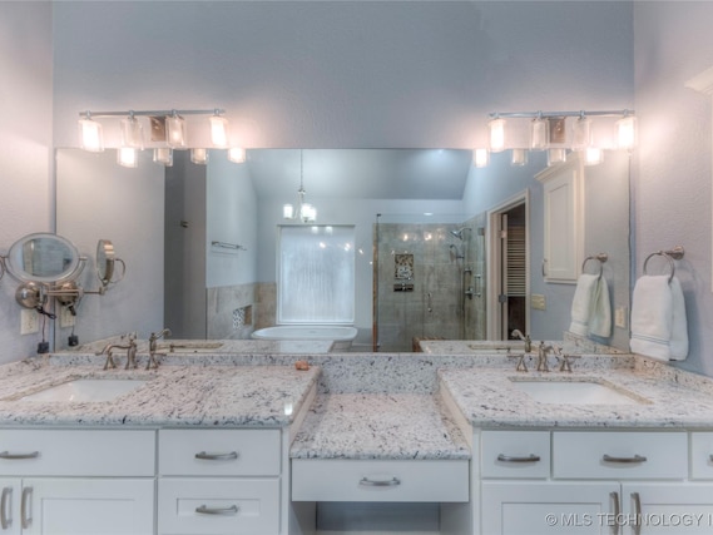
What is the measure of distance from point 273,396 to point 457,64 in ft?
5.72

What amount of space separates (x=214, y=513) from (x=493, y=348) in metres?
1.35

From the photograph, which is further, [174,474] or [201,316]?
[201,316]

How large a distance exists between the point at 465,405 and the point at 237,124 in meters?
1.66

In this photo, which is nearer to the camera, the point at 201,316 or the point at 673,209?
the point at 673,209

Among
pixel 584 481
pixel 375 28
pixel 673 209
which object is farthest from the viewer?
pixel 375 28

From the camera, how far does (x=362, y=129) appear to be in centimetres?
183

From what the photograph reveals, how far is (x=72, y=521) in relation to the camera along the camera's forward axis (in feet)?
4.07

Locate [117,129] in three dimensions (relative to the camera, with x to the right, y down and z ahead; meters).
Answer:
(-1.20, -0.69, 1.90)

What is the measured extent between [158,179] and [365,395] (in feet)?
4.91

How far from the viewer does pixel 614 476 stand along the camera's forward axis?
115cm

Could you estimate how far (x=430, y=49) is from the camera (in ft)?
5.93

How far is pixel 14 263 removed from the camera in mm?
1654

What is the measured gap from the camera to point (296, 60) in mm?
1837

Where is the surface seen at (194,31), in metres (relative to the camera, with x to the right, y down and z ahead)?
(-0.80, -1.17, 1.86)

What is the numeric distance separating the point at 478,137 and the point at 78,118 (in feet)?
6.52

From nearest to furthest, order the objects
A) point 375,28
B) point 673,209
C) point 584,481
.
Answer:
1. point 584,481
2. point 673,209
3. point 375,28

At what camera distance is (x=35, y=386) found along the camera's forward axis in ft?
5.03

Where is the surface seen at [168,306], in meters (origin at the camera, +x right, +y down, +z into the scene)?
(-0.94, 0.20, 1.89)

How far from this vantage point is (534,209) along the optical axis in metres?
1.81

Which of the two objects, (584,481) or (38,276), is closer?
(584,481)

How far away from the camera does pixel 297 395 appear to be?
1376mm

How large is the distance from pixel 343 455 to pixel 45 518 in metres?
0.99
